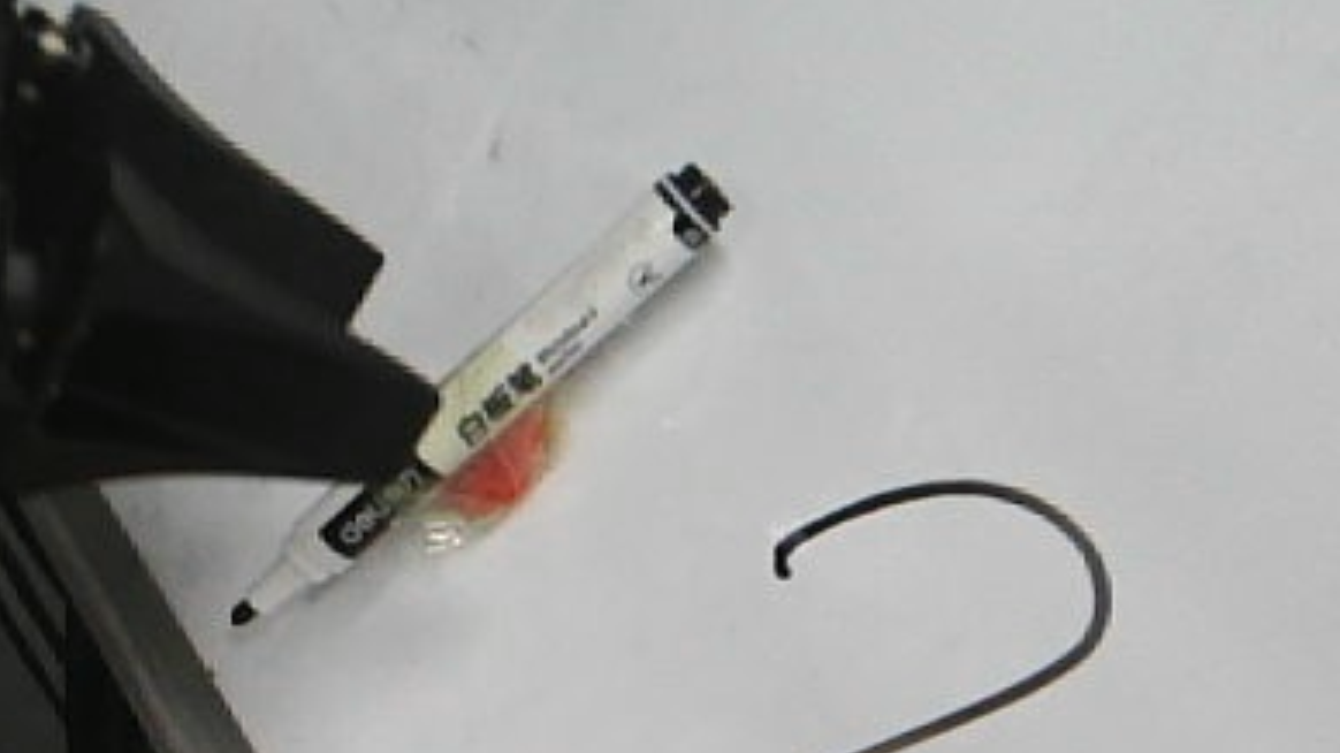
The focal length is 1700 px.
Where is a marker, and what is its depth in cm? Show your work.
Position in the image: (664, 233)
Edge pixels: (242, 623), (713, 186)
Size in pixels = sqrt((713 - 242)^2 + (623 - 186)^2) = 643 px
True size ≈ 13.4 cm
Depth = focal length * true size / size in pixels = 1700 * 13.4 / 643 = 35.4 cm
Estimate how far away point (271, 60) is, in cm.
43.1
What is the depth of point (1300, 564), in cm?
27.6
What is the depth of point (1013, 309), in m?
0.312
